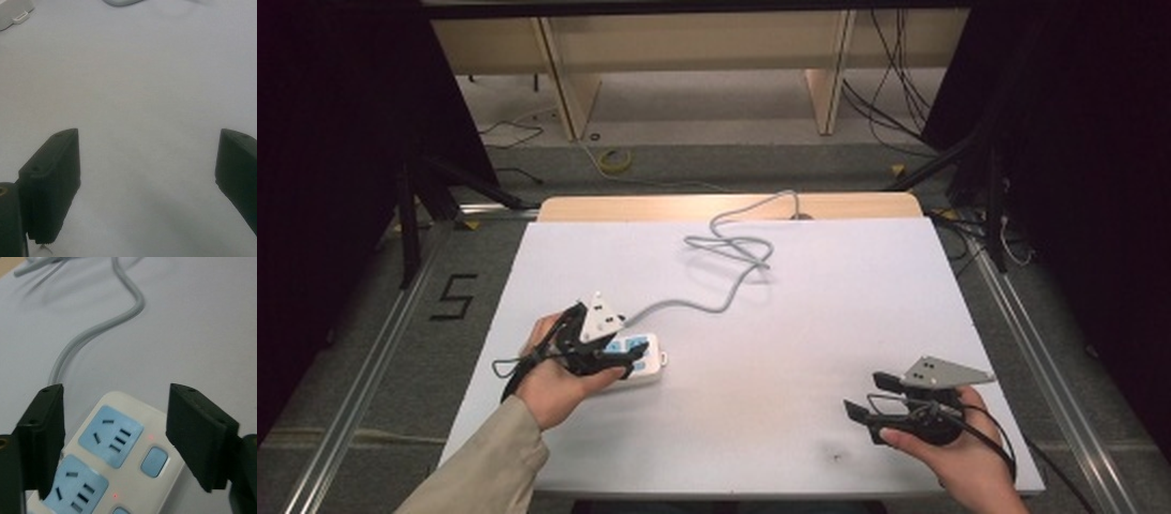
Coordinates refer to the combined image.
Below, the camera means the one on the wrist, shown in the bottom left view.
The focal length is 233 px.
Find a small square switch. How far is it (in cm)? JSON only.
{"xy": [154, 460], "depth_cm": 14.6}
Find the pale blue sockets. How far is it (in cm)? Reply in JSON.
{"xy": [111, 436], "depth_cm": 15.7}
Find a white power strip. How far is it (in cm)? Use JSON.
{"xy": [113, 458], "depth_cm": 15.0}
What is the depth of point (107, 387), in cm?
21.3
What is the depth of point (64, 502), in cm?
14.2
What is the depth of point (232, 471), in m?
0.072
